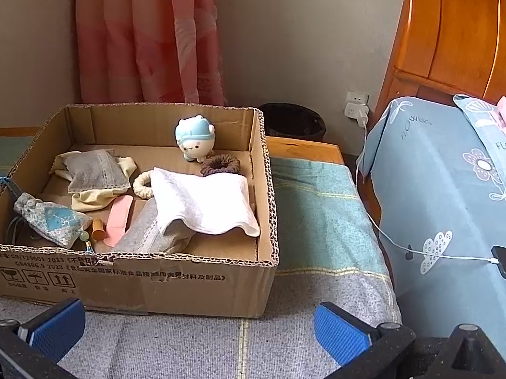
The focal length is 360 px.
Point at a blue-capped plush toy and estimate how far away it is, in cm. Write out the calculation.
Position in the image: (195, 140)
Opposite edges: (191, 117), (201, 161)
Size in pixels = √((201 − 191)² + (161 − 117)²) = 45 px
True size ≈ 5.4 cm
Distance from the camera = focal length × true size / size in pixels = 360 × 5.4 / 45 = 43.2 cm
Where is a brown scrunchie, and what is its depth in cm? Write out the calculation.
Position in the image: (221, 164)
Opposite edges: (200, 166), (240, 163)
Size in pixels = √((240 − 200)² + (166 − 163)²) = 40 px
True size ≈ 4.6 cm
Distance from the camera = focal length × true size / size in pixels = 360 × 4.6 / 40 = 41.4 cm
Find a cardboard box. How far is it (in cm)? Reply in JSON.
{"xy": [136, 275], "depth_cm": 25.5}
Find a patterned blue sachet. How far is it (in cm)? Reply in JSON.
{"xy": [52, 219], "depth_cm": 32.2}
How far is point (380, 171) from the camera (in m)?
1.031
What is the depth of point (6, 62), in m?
0.527
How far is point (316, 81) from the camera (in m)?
1.179
